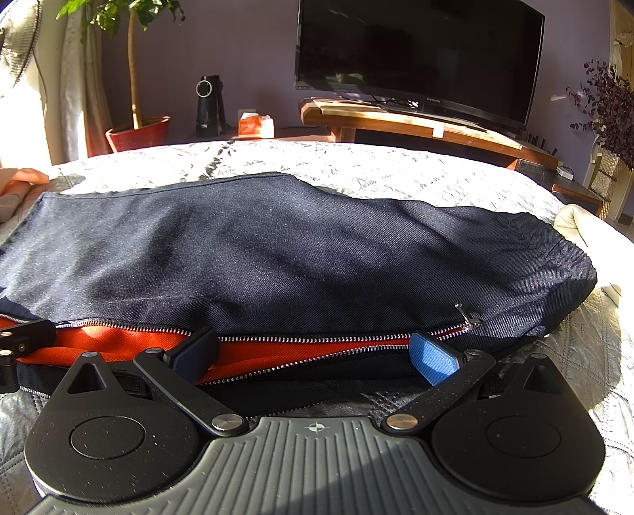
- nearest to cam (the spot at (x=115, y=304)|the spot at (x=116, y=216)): The spot at (x=115, y=304).
